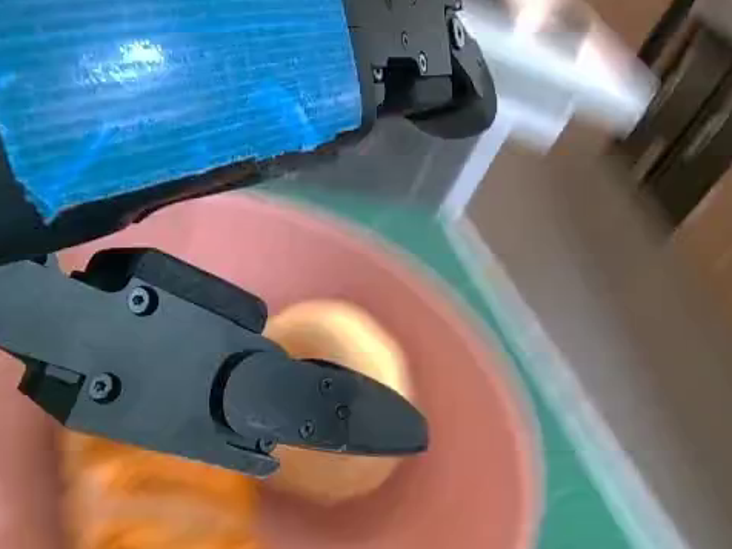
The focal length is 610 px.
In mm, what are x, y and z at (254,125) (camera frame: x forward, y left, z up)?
(67, 12, 16)

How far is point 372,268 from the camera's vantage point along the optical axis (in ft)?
0.946

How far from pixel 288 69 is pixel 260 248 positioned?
0.216 m

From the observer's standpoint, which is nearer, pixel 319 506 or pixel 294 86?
pixel 294 86

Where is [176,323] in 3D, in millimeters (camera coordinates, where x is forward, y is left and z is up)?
(88, 28, -7)

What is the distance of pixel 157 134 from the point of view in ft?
0.197

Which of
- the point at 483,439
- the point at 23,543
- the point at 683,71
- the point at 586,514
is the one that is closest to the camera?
the point at 23,543

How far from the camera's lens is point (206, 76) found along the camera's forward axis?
0.206 feet

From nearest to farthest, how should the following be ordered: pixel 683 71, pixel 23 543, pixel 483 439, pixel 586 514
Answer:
pixel 23 543 < pixel 483 439 < pixel 586 514 < pixel 683 71

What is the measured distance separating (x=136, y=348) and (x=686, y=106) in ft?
9.934

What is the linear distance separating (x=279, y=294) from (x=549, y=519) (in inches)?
7.75

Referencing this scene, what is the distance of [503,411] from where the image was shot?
24.3 centimetres

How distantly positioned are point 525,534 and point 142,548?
0.120 m

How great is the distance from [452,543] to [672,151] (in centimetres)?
287.6

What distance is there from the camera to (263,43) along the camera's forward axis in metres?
0.067

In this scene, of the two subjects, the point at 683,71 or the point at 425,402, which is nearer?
the point at 425,402

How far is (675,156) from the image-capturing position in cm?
265.6

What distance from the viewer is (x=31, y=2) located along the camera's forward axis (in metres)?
0.053

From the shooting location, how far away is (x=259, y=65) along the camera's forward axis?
0.066 metres

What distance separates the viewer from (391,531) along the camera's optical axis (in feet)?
0.773

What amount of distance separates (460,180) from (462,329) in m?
1.031

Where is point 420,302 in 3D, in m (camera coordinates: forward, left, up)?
(0.283, -0.026, -0.013)
